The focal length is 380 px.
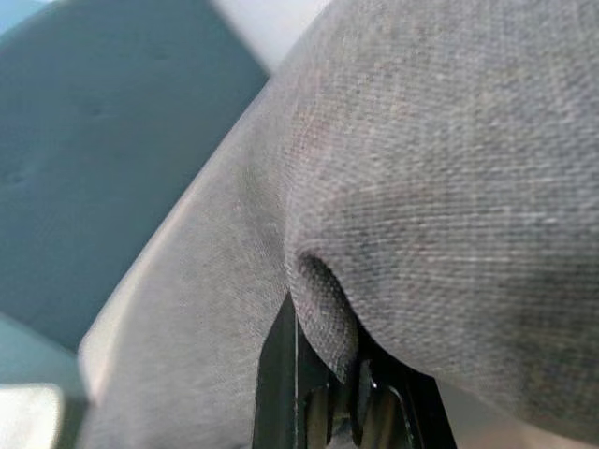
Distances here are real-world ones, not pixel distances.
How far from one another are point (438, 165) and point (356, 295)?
0.078ft

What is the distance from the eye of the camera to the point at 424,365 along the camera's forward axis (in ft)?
0.206

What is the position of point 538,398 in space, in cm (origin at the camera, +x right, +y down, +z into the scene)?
(3.6, 2.7, 5.7)

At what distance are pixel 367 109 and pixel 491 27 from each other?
23mm

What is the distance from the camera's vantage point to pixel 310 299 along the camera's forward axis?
0.065 metres

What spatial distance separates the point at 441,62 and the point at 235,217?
86mm

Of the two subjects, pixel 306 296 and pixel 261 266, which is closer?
pixel 306 296

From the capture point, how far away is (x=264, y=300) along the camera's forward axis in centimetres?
11.6

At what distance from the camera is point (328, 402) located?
68mm

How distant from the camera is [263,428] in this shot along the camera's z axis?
0.064 meters

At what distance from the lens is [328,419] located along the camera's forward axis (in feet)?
0.231

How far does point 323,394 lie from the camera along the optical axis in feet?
0.217

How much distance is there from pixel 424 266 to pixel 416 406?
2.5 centimetres

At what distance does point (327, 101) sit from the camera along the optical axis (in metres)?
0.071

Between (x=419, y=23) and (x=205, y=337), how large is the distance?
11.2cm

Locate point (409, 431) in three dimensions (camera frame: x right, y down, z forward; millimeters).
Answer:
(18, 34, 61)

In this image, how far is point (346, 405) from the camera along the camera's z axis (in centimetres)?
7.4

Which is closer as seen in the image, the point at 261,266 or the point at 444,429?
the point at 444,429

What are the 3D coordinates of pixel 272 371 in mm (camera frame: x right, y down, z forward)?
(-5, 28, 69)

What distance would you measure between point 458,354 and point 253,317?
7.4 centimetres
